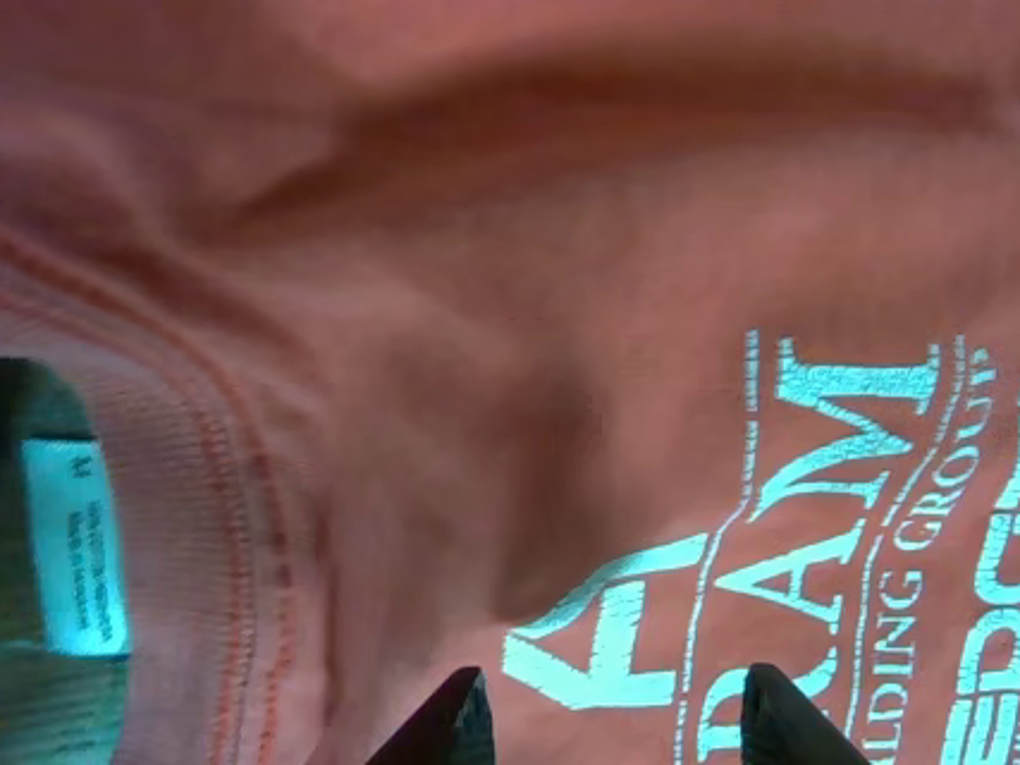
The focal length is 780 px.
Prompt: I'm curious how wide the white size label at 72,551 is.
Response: 1.3 centimetres.

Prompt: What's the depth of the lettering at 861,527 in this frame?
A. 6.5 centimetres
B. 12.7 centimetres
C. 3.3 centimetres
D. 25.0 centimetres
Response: B

